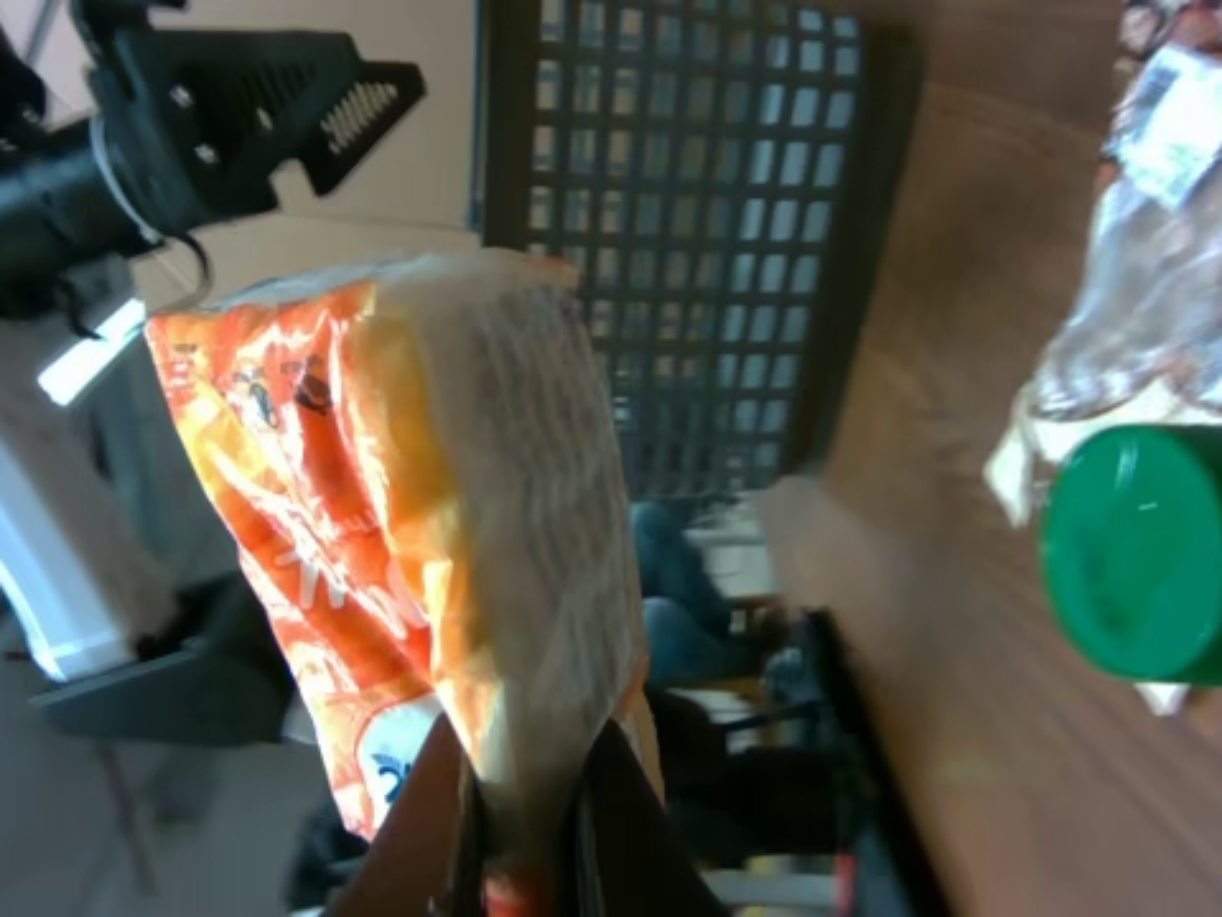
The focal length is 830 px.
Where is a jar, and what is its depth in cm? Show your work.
Pixel: (1210, 523)
Opposite edges: (1209, 426), (1209, 683)
Apparent span = 683 - 426 = 257 px
True span ≈ 6.1 cm
Depth = focal length · true span / apparent span = 830 · 6.1 / 257 = 19.7 cm
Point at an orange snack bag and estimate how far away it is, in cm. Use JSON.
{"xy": [390, 398], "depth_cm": 6.9}
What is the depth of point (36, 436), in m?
0.444
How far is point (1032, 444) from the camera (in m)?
0.354
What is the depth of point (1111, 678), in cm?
31.2
